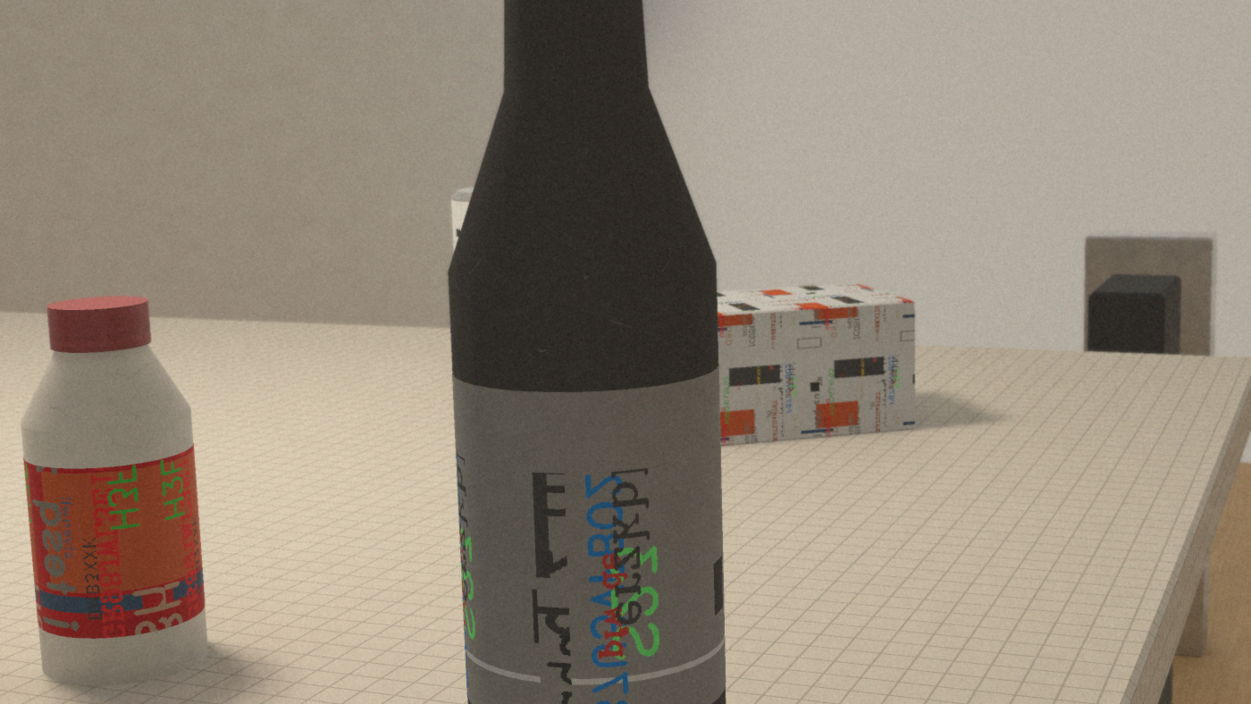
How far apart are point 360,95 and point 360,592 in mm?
4459

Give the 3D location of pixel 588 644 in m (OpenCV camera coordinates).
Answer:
(-0.008, 0.063, 0.381)

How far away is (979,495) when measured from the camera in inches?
28.95

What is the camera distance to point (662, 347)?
14.79 inches

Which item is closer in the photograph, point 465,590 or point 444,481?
point 465,590

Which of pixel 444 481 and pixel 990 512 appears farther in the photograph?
pixel 444 481

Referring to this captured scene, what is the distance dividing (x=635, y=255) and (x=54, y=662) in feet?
0.895

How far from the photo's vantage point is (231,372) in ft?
3.549

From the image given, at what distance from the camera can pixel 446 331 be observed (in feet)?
4.012

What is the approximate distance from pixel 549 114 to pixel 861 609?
27.2 cm

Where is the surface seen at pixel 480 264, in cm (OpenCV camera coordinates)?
(-3.1, -1.9, 37.8)

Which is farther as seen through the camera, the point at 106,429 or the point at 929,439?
the point at 929,439

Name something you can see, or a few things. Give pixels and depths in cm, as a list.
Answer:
- box (814, 363): 84.5 cm

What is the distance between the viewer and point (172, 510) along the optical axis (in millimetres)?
543

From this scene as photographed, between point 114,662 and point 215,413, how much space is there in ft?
1.407

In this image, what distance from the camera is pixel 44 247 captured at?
407.8cm

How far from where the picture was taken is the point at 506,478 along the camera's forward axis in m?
0.380

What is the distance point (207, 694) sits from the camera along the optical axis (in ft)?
1.737
